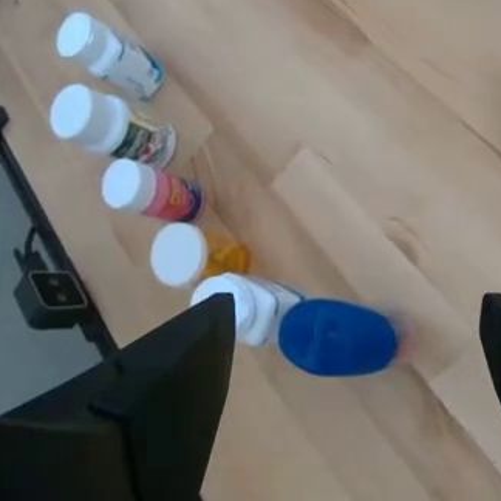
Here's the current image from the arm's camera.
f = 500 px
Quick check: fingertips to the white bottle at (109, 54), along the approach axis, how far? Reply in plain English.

Counting only the direction the gripper points, the white bottle at (109, 54) is ahead of the jaw tips by 34.5 centimeters.

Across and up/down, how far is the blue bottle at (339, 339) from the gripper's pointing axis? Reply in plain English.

To line the gripper up with the blue bottle at (339, 339) in its own frame, it should move 0.1 centimeters right and 9.3 centimeters down.

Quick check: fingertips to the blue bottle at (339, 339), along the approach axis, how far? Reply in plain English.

Counting only the direction the gripper points, the blue bottle at (339, 339) is ahead of the jaw tips by 13.0 centimeters.

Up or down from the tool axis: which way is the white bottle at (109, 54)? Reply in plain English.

In gripper coordinates, the vertical direction toward the white bottle at (109, 54) is up.

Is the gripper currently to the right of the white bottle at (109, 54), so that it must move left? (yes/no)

yes

